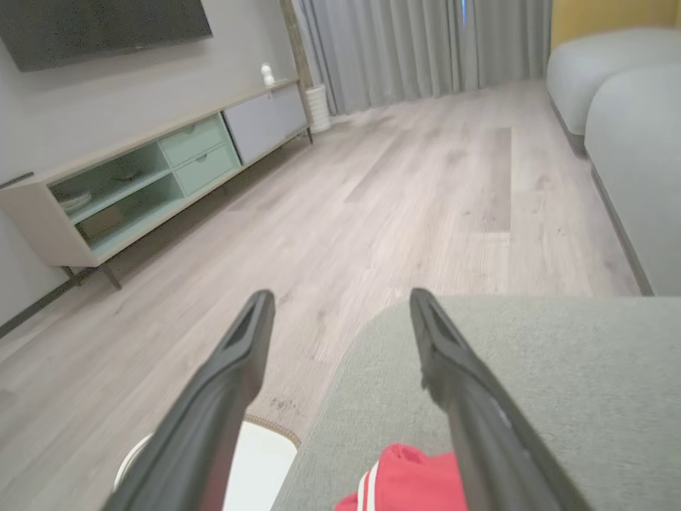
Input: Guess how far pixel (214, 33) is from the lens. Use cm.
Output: 235
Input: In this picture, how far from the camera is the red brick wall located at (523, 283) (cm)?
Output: no red brick wall in view
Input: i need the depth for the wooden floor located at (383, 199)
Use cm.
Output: 158
